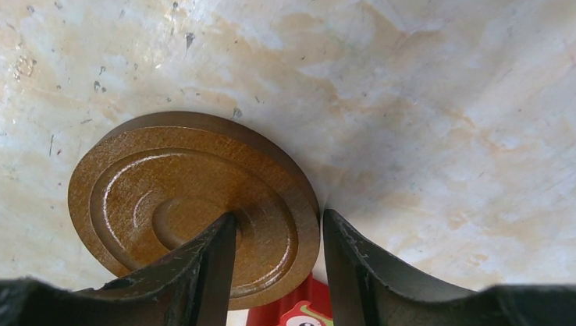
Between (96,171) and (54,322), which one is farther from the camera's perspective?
(96,171)

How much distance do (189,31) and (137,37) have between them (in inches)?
0.71

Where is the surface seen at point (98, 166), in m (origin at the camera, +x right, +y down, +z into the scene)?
(-0.076, 0.001, 0.136)

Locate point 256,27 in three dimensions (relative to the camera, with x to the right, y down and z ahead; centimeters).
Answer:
(-1.0, -4.3, 10.8)

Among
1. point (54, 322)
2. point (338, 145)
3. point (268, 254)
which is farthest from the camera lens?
point (268, 254)

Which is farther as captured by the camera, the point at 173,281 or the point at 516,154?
the point at 516,154

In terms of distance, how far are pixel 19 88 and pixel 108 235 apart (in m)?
0.070

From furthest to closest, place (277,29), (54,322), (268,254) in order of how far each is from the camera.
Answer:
(268,254), (277,29), (54,322)

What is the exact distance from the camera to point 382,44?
10.8cm

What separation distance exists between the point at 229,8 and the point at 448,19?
0.067m

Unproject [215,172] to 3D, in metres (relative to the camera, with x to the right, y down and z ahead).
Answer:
(-0.029, 0.004, 0.133)

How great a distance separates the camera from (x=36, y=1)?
0.358 ft

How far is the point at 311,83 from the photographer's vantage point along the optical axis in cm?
11.7

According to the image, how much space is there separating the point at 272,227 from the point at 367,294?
0.255 ft

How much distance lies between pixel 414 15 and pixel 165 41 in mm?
80

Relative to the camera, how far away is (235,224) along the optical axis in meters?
0.133

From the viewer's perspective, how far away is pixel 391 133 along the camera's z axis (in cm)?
12.5

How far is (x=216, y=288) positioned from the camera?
101 mm

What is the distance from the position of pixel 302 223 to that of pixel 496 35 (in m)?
0.095

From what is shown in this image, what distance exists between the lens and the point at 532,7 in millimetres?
98

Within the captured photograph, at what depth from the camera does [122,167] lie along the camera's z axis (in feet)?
0.442

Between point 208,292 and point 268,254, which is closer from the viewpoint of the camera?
point 208,292

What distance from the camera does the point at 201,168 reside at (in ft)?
0.435
